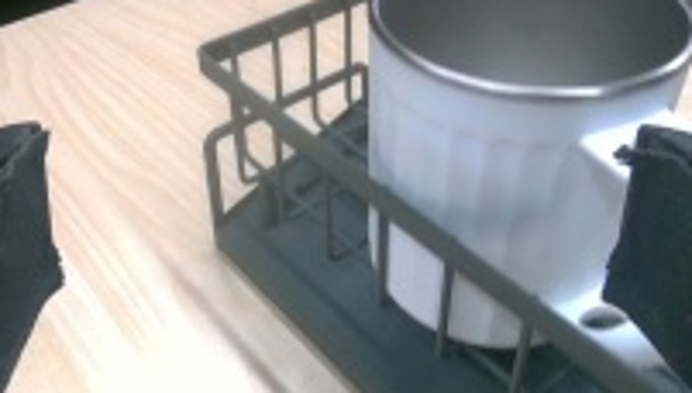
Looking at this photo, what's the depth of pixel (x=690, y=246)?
9.0 cm
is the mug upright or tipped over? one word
Upright
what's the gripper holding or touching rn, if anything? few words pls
possibly the mug's handle
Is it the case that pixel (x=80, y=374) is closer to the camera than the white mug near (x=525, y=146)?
No
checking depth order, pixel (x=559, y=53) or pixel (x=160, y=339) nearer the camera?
Pixel (x=559, y=53)
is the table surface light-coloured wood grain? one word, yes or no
Yes
